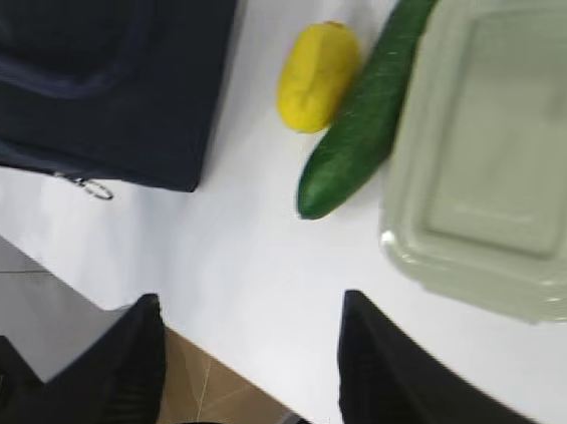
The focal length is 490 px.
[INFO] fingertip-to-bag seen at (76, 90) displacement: 10.2 cm to the left; 2.1 cm up; 21.7 cm forward.
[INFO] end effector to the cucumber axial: 16.8 cm.
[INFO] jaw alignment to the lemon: 5.0 cm to the right; 3.9 cm up.
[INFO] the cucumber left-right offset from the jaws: 6.5 cm to the right.
